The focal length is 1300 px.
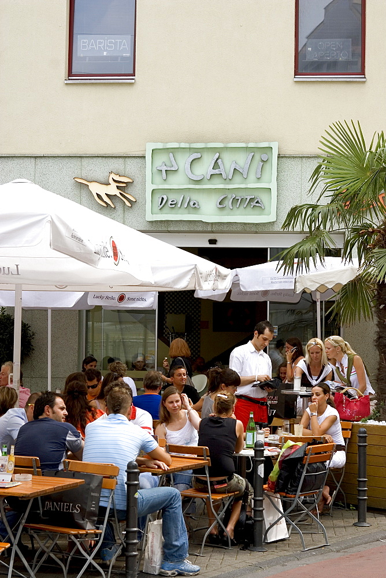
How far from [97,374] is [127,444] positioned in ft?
20.2

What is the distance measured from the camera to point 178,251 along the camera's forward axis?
570 inches

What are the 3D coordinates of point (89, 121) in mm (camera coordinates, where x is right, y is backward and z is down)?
(-1952, -24484, -3148)

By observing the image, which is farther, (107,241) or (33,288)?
(33,288)

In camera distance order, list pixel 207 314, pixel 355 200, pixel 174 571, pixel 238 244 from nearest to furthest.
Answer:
1. pixel 174 571
2. pixel 355 200
3. pixel 238 244
4. pixel 207 314

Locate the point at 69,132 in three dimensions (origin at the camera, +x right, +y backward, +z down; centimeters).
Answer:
(-234, -2456, -295)

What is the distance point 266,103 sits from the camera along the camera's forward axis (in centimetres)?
2401

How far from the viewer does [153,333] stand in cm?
2531

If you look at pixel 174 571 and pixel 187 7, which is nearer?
pixel 174 571

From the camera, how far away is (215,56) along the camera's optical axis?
24221mm

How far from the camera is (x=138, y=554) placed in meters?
10.1

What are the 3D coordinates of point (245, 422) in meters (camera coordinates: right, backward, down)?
(0.66, -16.41, 1.68)

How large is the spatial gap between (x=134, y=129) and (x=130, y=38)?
6.09ft

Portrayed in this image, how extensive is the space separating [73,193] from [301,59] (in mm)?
4939

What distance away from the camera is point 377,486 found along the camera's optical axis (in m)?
14.3

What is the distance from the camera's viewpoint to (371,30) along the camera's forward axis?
23879 millimetres

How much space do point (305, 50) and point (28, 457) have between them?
15.6 m

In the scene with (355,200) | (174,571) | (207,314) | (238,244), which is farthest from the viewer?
(207,314)

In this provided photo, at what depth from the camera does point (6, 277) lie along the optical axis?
533 inches

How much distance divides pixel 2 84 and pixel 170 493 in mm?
15933

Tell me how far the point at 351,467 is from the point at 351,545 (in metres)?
2.81

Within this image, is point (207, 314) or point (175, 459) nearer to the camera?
point (175, 459)

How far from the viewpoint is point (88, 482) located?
9353mm
